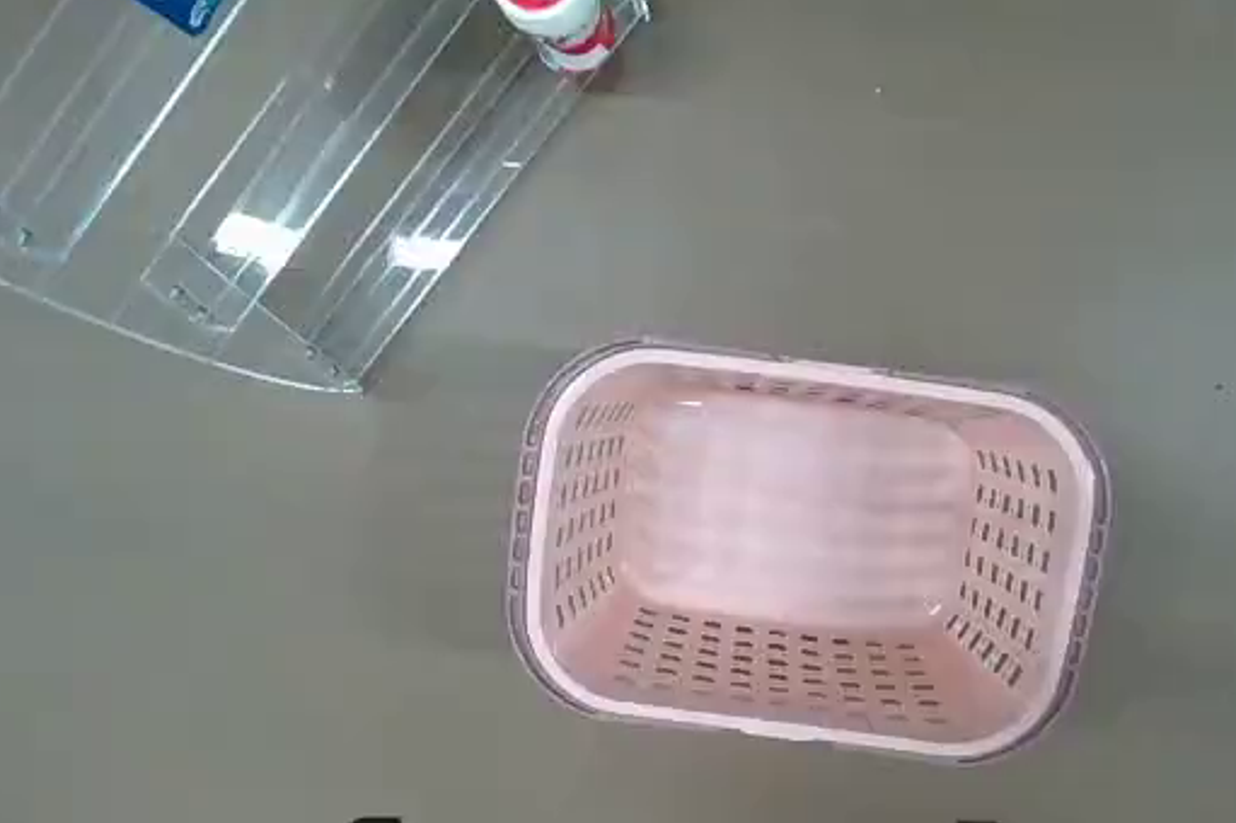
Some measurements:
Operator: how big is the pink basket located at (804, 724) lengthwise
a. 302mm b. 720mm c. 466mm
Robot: a. 302mm
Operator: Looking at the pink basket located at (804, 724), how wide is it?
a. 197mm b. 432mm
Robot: a. 197mm
